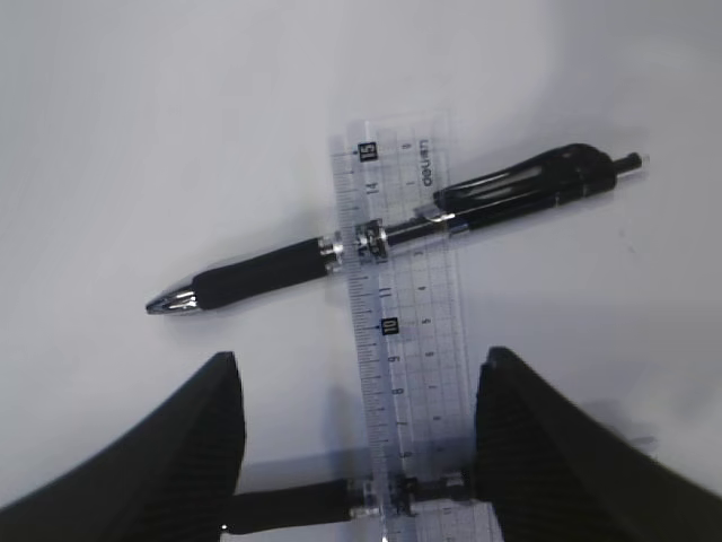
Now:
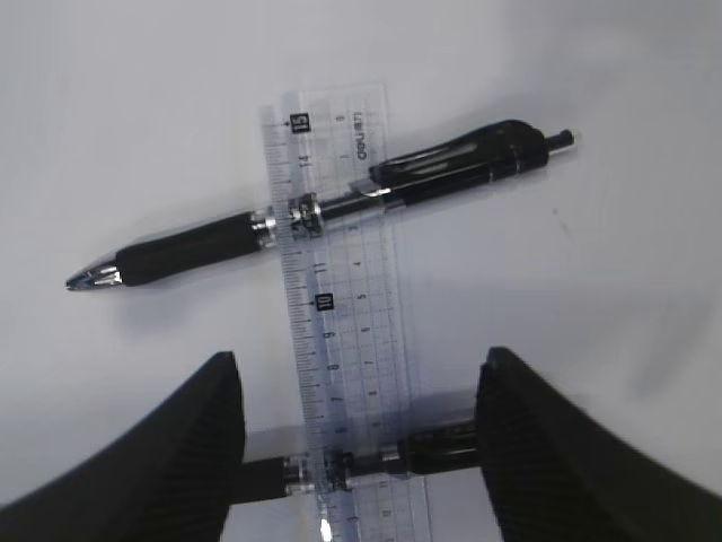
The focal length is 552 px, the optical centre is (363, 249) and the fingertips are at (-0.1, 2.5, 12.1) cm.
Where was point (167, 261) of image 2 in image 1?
[240, 286]
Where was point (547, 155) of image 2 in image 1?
[615, 178]
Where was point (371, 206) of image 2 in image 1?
[436, 231]
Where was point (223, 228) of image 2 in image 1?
[293, 254]
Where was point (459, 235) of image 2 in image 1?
[524, 259]
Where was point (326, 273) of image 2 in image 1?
[392, 297]
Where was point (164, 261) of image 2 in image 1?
[237, 286]
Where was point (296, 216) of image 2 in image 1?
[362, 241]
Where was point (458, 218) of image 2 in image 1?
[522, 242]
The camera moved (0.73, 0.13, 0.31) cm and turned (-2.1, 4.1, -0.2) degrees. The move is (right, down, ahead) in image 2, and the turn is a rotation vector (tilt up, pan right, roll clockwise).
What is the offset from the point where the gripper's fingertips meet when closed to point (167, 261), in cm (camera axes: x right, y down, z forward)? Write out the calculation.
In image 1: (240, 286)
Lens distortion: small
Corrected for the turn = (240, 286) rotated by (2.1, -4.1, 0.2) degrees = (198, 266)
Disparity in x = 198 − 167 = 31 px
Pixels from centre = 198 − 363 = -165 px
Depth = (focal length × move right − pixels from centre × move ahead) ÷ disparity = (552 × 0.73 − (-165) × 0.31) ÷ 31 = (402.96 − (-51.15)) ÷ 31 = 454.11 ÷ 31 = 14.6 cm
Right of the camera = (x − centre x) × depth ÷ focal length = (167 − 363) × 14.6 ÷ 552 = -5.2 cm
Down from the camera = (y − centre y) × depth ÷ focal length = (261 − 249) × 14.6 ÷ 552 = 0.3 cm
Offset = (right, down, depth) − fingertips = (-5.2, 0.3, 14.6) − (-0.1, 2.5, 12.1) = (-5.1, -2.2, 2.5) cm
If I closed now, would that point be between the fingertips? no
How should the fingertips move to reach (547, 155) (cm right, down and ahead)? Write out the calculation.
In image 1: (615, 178)
Lens distortion: small
Corrected for the turn = (615, 178) rotated by (2.1, -4.1, 0.2) degrees = (570, 161)
Disparity in x = 570 − 547 = 23 px
Pixels from centre = 570 − 363 = 207 px
Depth = (focal length × move right − pixels from centre × move ahead) ÷ disparity = (552 × 0.73 − 207 × 0.31) ÷ 23 = (402.96 − 64.17) ÷ 23 = 338.79 ÷ 23 = 14.7 cm
Right of the camera = (x − centre x) × depth ÷ focal length = (547 − 363) × 14.7 ÷ 552 = 4.9 cm
Down from the camera = (y − centre y) × depth ÷ focal length = (155 − 249) × 14.7 ÷ 552 = -2.5 cm
Offset = (right, down, depth) − fingertips = (4.9, -2.5, 14.7) − (-0.1, 2.5, 12.1) = (5.0, -5.0, 2.6) cm
If I closed now, would that point be between the fingertips? no
